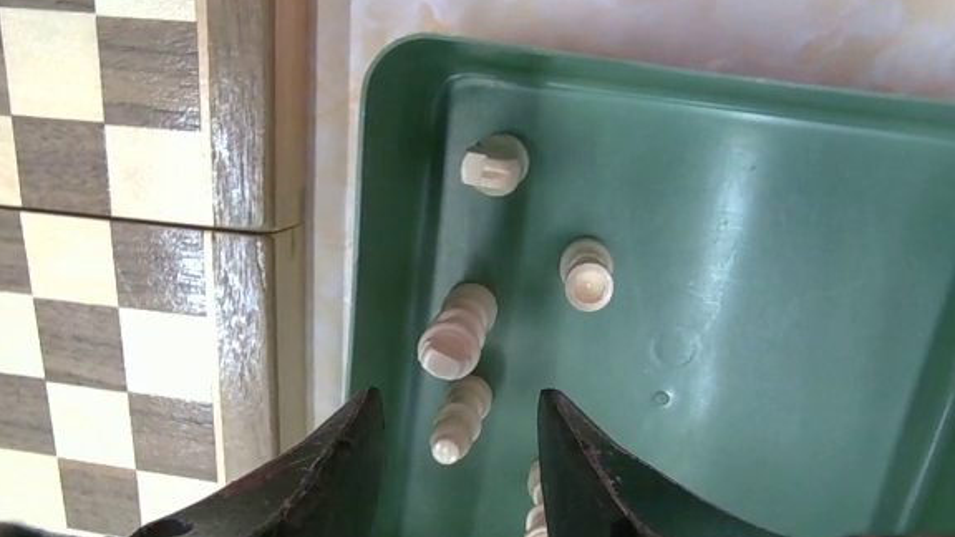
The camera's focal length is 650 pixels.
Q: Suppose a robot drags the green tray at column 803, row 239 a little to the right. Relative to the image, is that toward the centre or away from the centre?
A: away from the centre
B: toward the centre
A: A
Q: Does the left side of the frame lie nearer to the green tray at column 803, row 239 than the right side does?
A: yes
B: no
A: B
